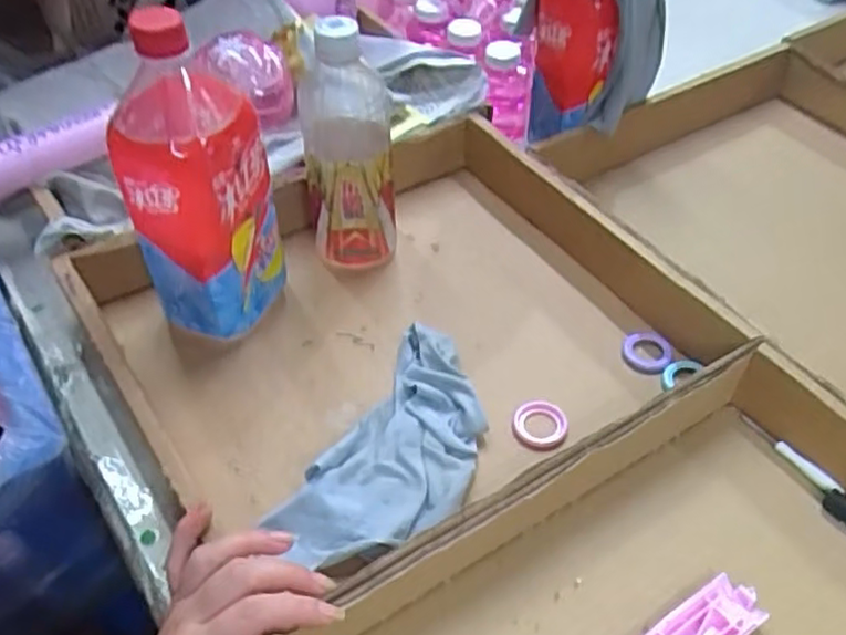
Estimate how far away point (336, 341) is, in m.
0.533
